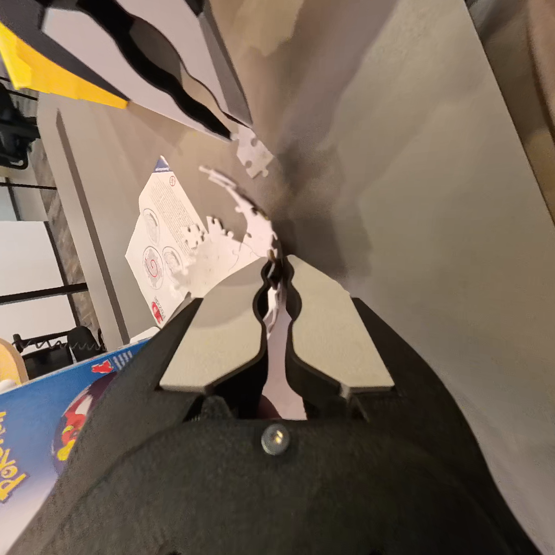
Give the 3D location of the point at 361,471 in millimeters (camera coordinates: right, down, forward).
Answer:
(16, 37, 44)

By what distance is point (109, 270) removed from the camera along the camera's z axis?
466mm

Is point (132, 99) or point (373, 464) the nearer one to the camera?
point (373, 464)

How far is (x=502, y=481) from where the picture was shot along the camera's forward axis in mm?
131

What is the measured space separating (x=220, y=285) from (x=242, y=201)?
0.297 ft

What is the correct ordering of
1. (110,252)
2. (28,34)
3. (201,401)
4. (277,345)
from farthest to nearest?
1. (110,252)
2. (277,345)
3. (28,34)
4. (201,401)

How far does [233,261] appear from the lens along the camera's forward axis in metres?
0.223

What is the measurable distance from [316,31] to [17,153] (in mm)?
3033

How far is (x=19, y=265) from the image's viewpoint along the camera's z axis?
3273 mm

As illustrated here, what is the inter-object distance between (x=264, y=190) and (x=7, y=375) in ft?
1.159

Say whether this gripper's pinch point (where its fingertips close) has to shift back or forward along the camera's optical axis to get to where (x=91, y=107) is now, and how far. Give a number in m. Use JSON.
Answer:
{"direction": "forward", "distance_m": 0.237}

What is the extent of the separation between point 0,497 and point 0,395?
0.082m

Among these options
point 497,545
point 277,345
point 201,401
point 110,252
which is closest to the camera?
point 497,545

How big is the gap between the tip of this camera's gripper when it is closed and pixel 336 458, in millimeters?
108

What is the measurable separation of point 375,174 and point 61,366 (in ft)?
7.230

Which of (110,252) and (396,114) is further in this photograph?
(110,252)

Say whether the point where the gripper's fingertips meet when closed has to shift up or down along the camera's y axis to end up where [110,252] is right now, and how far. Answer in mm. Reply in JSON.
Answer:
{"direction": "up", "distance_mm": 37}

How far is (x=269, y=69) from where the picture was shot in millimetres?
174

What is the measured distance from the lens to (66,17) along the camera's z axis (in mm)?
107

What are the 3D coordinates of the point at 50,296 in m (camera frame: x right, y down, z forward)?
(-1.514, 0.124, 1.554)

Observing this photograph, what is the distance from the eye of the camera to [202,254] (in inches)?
10.23

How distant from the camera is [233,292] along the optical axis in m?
0.096

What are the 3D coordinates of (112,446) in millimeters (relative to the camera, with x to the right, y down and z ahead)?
(-36, 37, 51)

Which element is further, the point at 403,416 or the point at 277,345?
the point at 277,345

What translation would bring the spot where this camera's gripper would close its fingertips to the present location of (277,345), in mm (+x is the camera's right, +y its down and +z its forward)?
(0, 74, 77)

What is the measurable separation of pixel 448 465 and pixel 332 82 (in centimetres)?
19.2

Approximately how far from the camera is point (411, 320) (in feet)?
0.477
